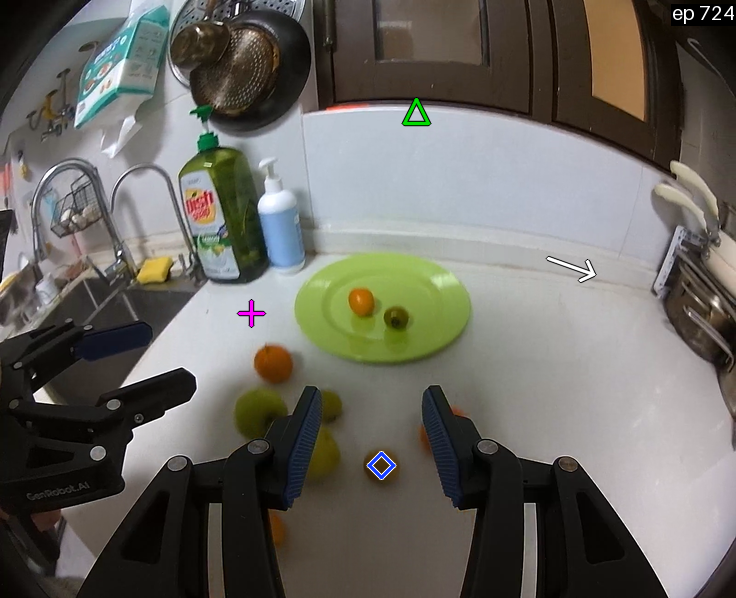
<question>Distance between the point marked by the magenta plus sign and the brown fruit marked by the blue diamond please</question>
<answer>0.280 metres.</answer>
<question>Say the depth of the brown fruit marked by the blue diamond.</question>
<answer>0.194 metres.</answer>
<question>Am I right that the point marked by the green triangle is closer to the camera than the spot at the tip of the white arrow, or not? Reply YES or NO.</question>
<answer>YES.</answer>
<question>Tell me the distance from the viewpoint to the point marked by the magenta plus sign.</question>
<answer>0.376 metres.</answer>
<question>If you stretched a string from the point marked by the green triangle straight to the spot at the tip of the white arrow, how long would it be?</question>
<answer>0.423 metres.</answer>
